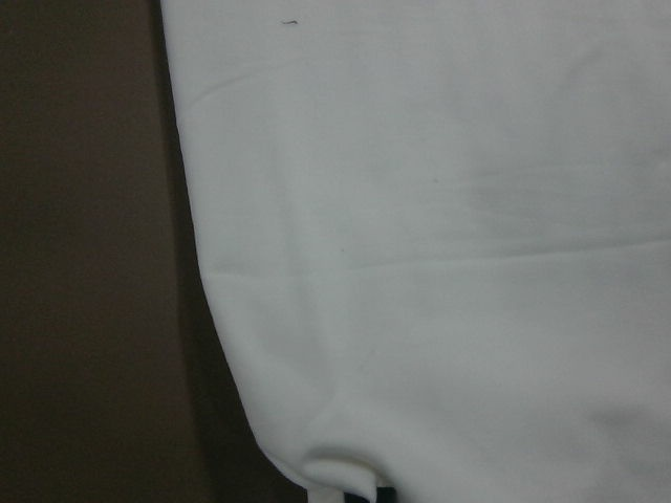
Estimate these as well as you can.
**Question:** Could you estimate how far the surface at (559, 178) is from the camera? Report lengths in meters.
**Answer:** 0.234 meters.

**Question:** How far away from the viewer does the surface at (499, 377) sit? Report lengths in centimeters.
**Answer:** 20.0 centimeters.

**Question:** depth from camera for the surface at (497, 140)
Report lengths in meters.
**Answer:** 0.233 meters.

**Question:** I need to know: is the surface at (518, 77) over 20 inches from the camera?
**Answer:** No.

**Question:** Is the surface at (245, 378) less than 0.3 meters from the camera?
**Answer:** Yes.

